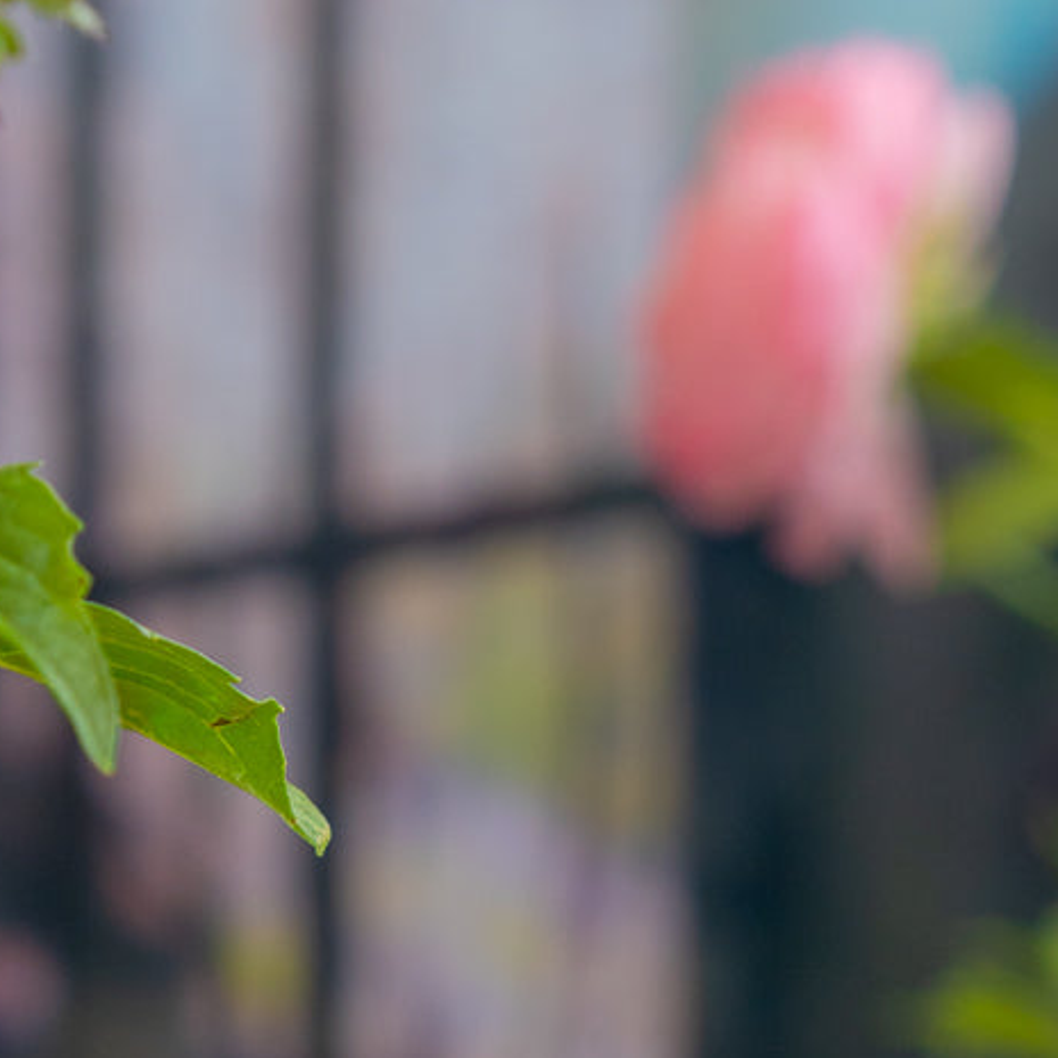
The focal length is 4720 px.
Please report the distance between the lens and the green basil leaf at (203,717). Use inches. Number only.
10.3
